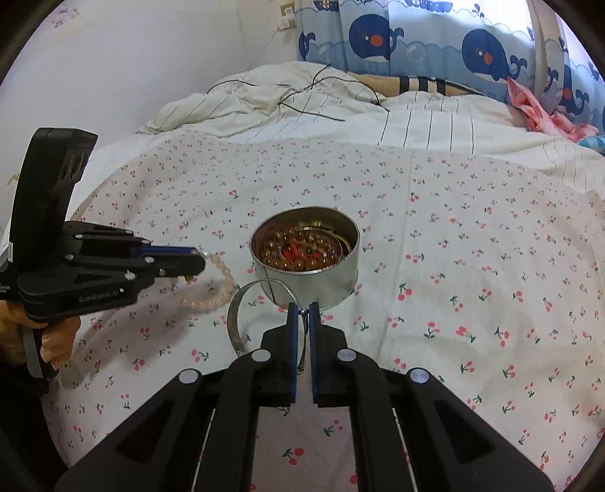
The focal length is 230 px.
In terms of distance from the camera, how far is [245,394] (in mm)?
61

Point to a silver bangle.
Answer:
[233,322]

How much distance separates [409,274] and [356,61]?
975 mm

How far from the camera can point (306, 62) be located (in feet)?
2.513

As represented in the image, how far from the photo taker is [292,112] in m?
0.660

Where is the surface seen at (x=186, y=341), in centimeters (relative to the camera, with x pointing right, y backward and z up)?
(-10.7, -18.3, -8.0)

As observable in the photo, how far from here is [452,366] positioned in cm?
12.9

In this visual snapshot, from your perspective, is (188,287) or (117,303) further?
(188,287)

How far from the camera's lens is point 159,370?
0.161m

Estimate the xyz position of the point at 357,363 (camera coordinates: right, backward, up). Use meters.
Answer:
(0.019, -0.076, -0.039)

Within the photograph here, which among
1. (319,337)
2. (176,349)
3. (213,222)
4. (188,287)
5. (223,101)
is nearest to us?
(319,337)

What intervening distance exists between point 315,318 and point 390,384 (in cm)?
4.8

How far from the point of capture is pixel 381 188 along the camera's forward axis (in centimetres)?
30.8

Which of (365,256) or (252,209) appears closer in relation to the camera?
(365,256)

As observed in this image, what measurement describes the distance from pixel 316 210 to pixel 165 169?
0.414m

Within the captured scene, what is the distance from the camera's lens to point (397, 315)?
171 millimetres

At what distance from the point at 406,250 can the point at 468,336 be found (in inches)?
4.25

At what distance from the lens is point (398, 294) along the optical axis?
0.186 m
